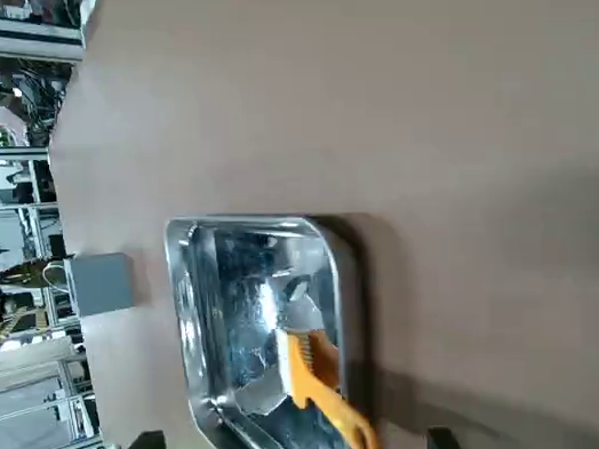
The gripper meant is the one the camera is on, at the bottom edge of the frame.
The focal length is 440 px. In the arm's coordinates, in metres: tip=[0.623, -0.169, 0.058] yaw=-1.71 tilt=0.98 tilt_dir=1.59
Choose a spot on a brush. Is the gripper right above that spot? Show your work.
Brush: at (324, 394)
Where the gripper would land: (423, 382)
Gap right in the picture ≈ -0.045 m
Gap up in the picture ≈ -0.019 m
Picture right, in the arm's axes = (cos(yaw), sin(yaw)) = (cos(-1.71), sin(-1.71)) = (-0.139, -0.990)
Picture up, in the arm's axes = (-sin(yaw), cos(yaw)) = (0.990, -0.139)
Move = gap right * picture right + gap up * picture up = -0.045 * (-0.139, -0.990) + (-0.019) * (0.990, -0.139) = (-0.013, 0.047) m
New position = tip + move = (0.623, -0.169) + (-0.013, 0.047) = (0.610, -0.122) m
Distance to move = sqrt((-0.013)^2 + 0.047^2) = 0.049 m
Lined up (within 0.02 m)? 0.049 >= 0.02, so no
